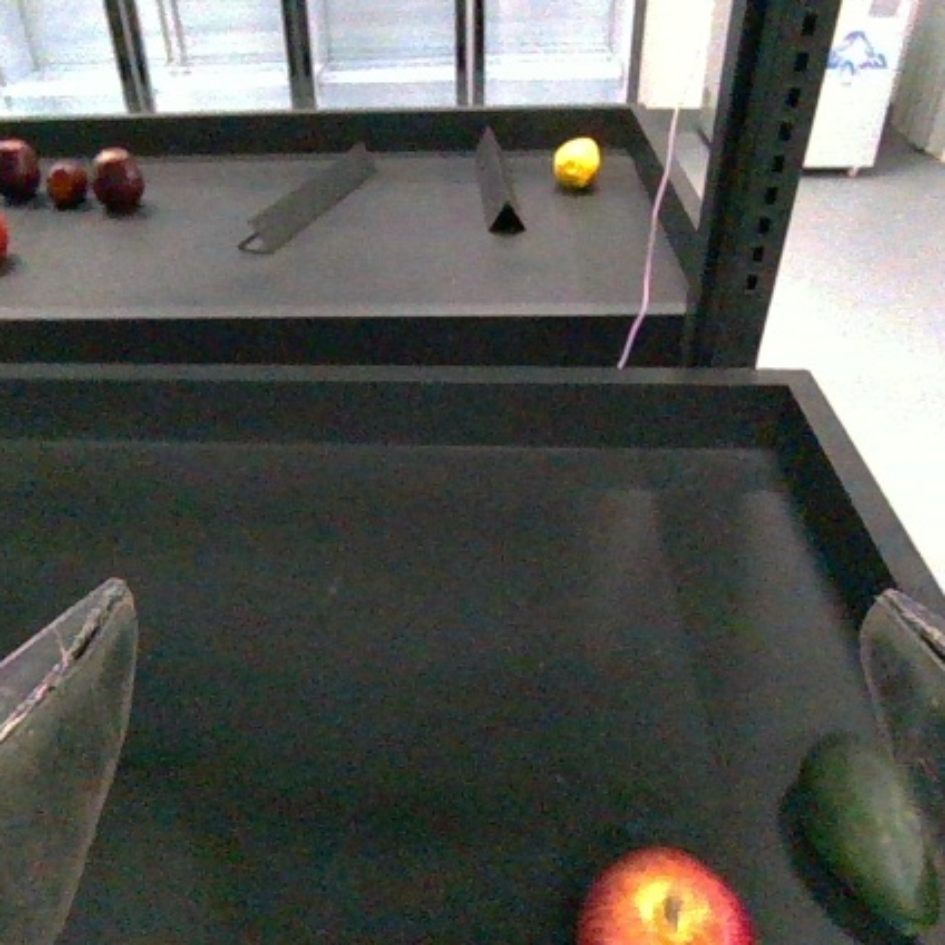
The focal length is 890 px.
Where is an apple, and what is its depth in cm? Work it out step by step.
Position in the image: (665, 908)
Edges: (587, 895), (738, 895)
Apparent span = 738 - 587 = 151 px
Real span ≈ 7.2 cm
Distance = focal length * real span / apparent span = 890 * 7.2 / 151 = 42.4 cm
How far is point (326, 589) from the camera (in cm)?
65.6
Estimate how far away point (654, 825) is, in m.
0.488
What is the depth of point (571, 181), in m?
1.300
